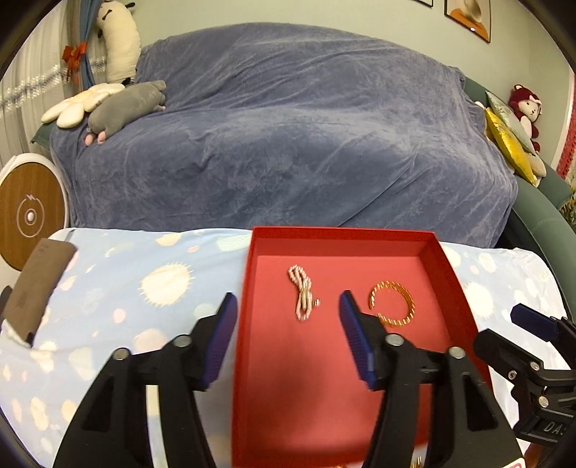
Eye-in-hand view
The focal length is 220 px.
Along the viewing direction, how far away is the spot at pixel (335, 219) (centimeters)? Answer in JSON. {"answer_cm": 72.8}
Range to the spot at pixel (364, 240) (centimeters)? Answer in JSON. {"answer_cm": 27.0}
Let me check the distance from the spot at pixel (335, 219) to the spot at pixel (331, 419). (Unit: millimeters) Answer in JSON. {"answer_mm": 632}
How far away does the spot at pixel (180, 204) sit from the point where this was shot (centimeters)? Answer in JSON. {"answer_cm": 72.7}
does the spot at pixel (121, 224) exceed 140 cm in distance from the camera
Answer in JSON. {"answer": false}
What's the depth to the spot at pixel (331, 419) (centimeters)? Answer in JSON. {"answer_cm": 15.4}
